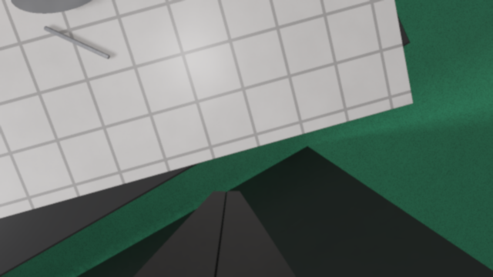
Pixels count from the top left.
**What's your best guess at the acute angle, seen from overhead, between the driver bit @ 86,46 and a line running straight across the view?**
approximately 25°

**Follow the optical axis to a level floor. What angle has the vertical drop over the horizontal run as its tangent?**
approximately 81°

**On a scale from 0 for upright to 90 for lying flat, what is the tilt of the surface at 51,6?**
approximately 0°

